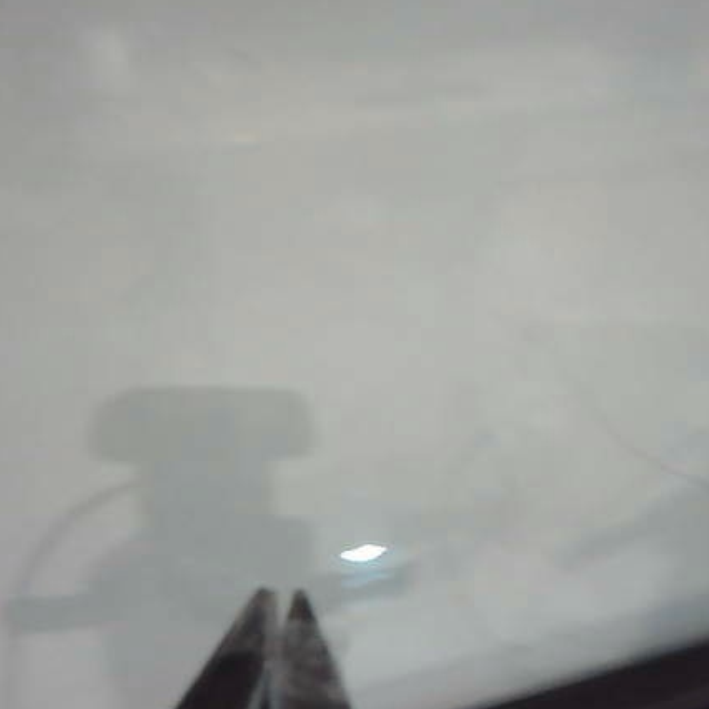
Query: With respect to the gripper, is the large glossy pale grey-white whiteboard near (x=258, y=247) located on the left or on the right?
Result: left
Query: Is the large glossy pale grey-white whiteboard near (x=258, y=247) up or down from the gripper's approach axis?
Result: down
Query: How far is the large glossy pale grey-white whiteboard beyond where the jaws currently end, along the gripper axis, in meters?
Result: 0.232 m
